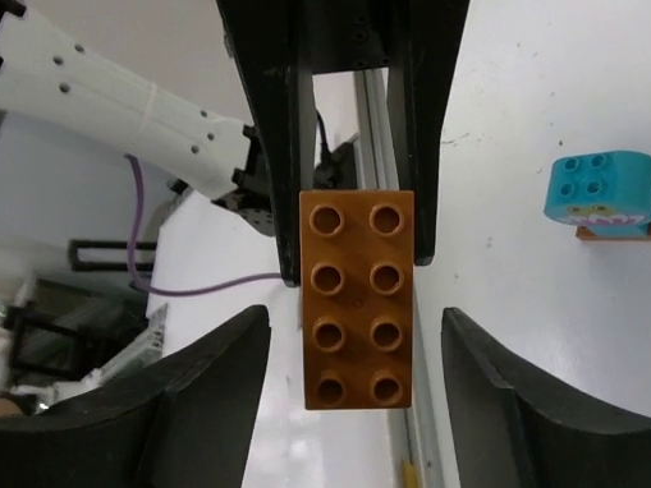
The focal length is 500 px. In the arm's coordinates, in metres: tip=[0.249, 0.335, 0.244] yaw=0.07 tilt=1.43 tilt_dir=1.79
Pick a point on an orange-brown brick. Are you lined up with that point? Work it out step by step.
Orange-brown brick: pixel (354, 233)
Spot straight below the gripper: (353, 316)
Error right in the image ~ 0.015 m
Error up in the image ~ 0.017 m
Image right, in the arm's axes = (cos(yaw), sin(yaw)) = (cos(0.07), sin(0.07)) = (0.998, 0.070)
Image up, in the arm's axes = (-sin(yaw), cos(yaw)) = (-0.070, 0.998)
Move = error right * image right + error up * image up = 0.015 * (0.998, 0.070) + 0.017 * (-0.070, 0.998) = (0.014, 0.018) m
Goal = tip + move = (0.249, 0.335) + (0.014, 0.018) = (0.263, 0.353) m
Length of the move = sqrt(0.014**2 + 0.018**2) = 0.023 m
Lined up (within 0.02 m)? 0.023 >= 0.02, so no
